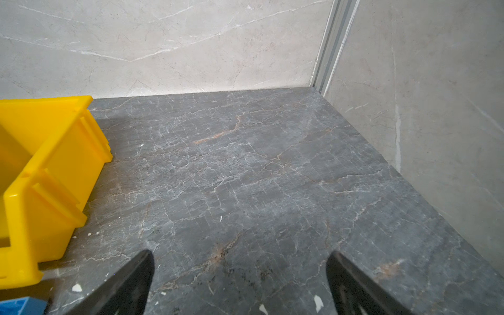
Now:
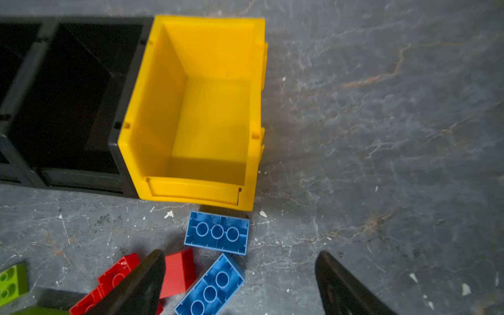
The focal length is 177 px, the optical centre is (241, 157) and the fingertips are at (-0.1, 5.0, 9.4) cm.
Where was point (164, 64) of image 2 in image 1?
out of view
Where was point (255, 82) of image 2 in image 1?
[53, 134]
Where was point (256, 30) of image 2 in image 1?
[79, 101]
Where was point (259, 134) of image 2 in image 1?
[32, 172]
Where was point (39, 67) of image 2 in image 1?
out of view
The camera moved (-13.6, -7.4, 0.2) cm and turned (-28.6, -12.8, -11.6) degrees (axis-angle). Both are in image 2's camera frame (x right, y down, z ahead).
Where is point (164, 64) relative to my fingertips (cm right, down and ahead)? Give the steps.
Same point in image 1: out of view, so can't triangulate
Depth by eye: about 19.9 cm
Right of the camera: about -8.6 cm
Down from the camera: about -9.9 cm
From the fingertips = (right, down, depth) - fingertips = (-8.6, -9.9, 19.9) - (-0.1, 5.0, 9.4) = (-8.5, -14.9, 10.5) cm
Is that point where the fingertips would close? no
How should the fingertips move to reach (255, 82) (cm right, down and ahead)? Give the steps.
Same point in image 1: (53, 134)
Lens distortion: small
Without the rotation = (53, 134) rotated by (28.6, 12.8, 11.6) degrees = (105, 6)
Shift in x = 105 - 255 = -150 px
Pixels from centre = 105 - 241 = -136 px
Depth = (focal length * move right - pixels from centre * move ahead) / shift = (177 * (-13.6) - (-136) * 0.2) / (-150) = (-2407.2 - (-27.2)) / (-150) = -2380 / (-150) = 15.9 cm
Right of the camera: about 1.2 cm
Down from the camera: about -6.4 cm
From the fingertips = (right, down, depth) - fingertips = (1.2, -6.4, 15.9) - (-0.1, 5.0, 9.4) = (1.3, -11.4, 6.5) cm
Is that point where the fingertips would close? no
